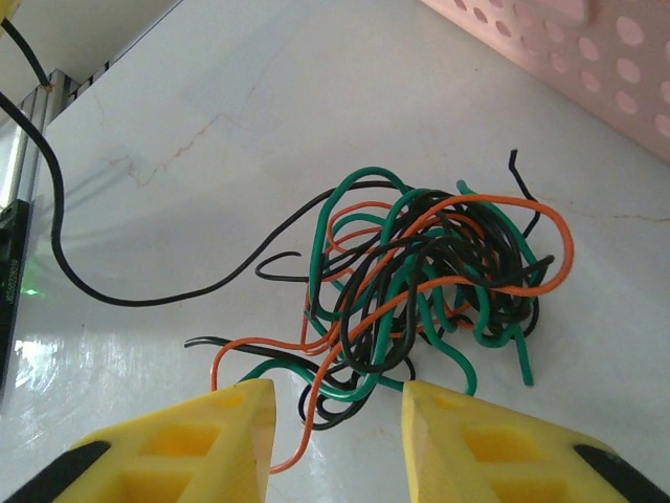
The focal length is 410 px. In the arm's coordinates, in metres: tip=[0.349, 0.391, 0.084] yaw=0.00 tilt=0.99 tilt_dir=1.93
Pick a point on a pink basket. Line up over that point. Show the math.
Pink basket: at (601, 51)
Going straight down, the gripper lands at: (426, 414)
Error right in the image ≈ 0.074 m
Error up in the image ≈ 0.093 m
Image right, in the arm's axes = (cos(yaw), sin(yaw)) = (cos(0.00), sin(0.00)) = (1.000, 0.000)
Image up, in the arm's axes = (-sin(yaw), cos(yaw)) = (0.000, 1.000)
Move = error right * image right + error up * image up = 0.074 * (1.000, 0.000) + 0.093 * (0.000, 1.000) = (0.074, 0.093) m
Goal = tip + move = (0.349, 0.391) + (0.074, 0.093) = (0.423, 0.484) m
Distance to move = sqrt(0.074^2 + 0.093^2) = 0.119 m
Lined up to begin with (within 0.02 m)? 0.119 >= 0.02, so no
